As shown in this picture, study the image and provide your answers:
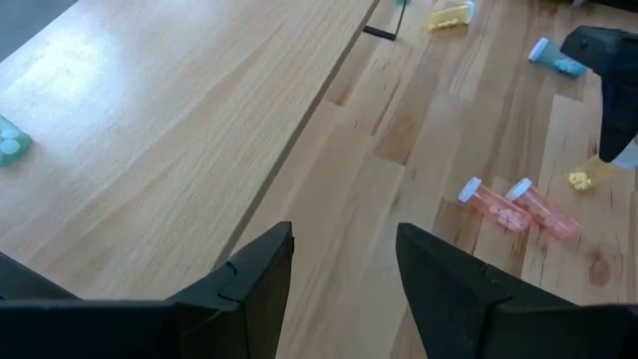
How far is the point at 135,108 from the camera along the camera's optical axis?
19.1 centimetres

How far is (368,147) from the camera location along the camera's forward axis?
35.0 cm

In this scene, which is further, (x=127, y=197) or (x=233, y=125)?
(x=233, y=125)

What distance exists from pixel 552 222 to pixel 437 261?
0.306m

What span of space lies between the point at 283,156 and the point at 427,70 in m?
0.295

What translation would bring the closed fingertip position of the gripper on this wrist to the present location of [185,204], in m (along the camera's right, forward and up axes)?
(-0.079, 0.054, 0.008)

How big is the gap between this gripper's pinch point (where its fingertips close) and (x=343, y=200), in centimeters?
21.3

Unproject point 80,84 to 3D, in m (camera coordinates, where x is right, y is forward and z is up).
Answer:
(-0.149, 0.198, 0.061)

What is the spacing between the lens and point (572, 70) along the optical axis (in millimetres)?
392

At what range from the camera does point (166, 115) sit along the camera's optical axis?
0.189 meters

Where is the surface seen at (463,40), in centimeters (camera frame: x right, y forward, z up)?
(18.8, 42.5, 18.8)

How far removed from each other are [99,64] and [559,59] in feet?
1.584

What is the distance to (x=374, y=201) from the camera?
32.2 centimetres

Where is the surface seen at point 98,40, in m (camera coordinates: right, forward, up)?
(-0.150, 0.215, 0.096)

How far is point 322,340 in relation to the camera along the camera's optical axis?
0.877ft

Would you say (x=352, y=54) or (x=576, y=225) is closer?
(x=576, y=225)

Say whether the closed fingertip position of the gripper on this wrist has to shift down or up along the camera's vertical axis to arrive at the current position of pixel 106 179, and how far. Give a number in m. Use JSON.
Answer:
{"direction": "up", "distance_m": 0.020}

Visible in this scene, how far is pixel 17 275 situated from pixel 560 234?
391 millimetres

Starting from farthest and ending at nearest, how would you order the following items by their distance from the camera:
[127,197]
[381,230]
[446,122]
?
[446,122]
[381,230]
[127,197]

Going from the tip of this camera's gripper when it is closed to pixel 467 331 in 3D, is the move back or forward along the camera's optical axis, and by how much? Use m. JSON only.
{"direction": "back", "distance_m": 0.042}

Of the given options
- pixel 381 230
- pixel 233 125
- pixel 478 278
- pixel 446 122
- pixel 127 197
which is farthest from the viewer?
pixel 446 122

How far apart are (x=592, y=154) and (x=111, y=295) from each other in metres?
0.448

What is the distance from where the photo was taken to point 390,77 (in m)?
0.395

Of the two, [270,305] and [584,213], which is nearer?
[270,305]

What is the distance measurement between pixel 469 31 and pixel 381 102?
7.02 inches

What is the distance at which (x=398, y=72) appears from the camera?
39.9cm

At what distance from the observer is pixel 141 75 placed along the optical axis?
202 mm
